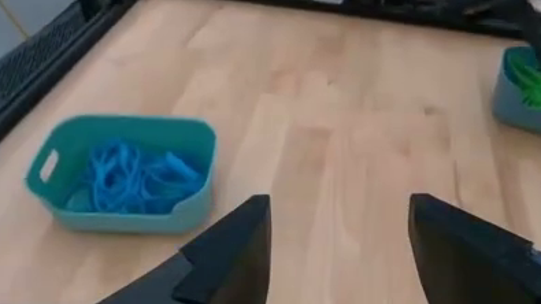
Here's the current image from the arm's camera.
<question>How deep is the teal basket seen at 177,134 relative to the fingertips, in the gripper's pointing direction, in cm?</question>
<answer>Approximately 31.4 centimeters.</answer>
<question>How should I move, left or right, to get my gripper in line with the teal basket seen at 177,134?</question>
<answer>Left, judging by the image.</answer>
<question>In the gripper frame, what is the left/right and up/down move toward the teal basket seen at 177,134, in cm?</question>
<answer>Go 12.9 centimeters to the left and 8.4 centimeters down.</answer>
